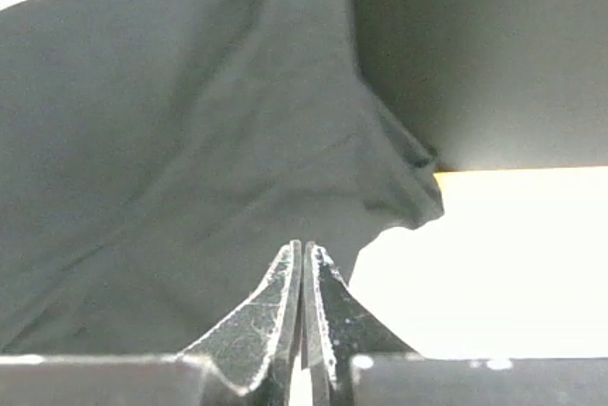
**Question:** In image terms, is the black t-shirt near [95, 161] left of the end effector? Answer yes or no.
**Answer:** Yes.

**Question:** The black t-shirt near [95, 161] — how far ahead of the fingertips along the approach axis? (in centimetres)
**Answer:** 9.2

